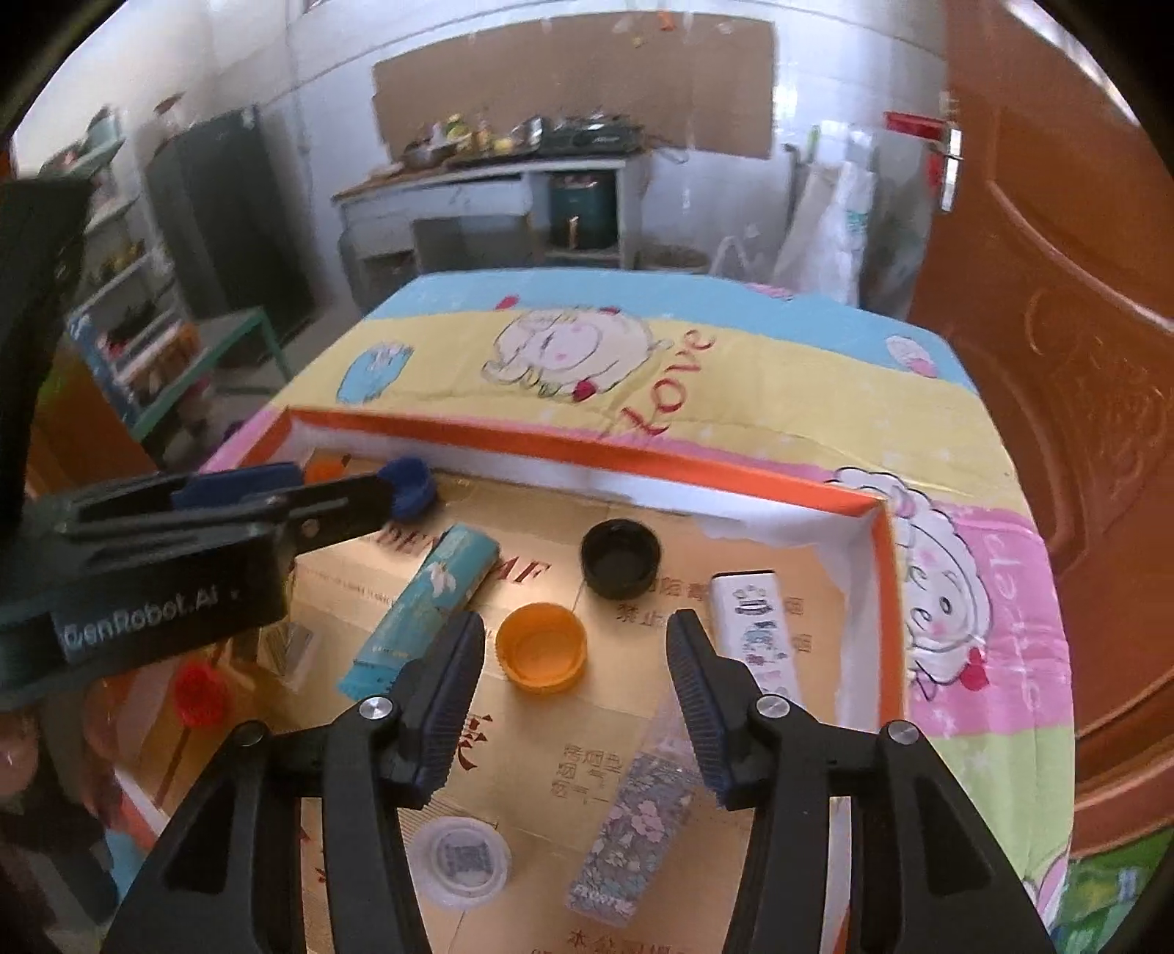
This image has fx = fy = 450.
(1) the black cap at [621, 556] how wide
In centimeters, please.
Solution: Somewhere near 2.9 cm.
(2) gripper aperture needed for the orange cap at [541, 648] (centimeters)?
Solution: Maybe 3.1 cm.
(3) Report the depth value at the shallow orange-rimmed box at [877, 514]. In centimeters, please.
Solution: I'd estimate 14.5 cm.
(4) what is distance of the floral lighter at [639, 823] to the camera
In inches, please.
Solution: About 3.8 in.
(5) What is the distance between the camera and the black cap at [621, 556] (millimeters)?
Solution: Approximately 167 mm.
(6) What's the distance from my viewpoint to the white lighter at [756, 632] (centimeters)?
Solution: 13.8 cm or so.
